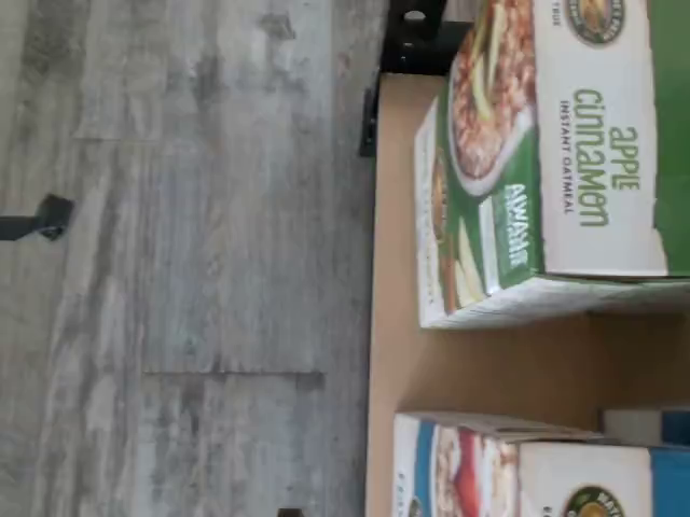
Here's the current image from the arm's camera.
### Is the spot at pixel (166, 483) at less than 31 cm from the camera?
No.

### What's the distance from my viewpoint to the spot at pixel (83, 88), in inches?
Maybe 20.3 in.

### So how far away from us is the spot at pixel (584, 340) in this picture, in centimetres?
It's 41.3 cm away.

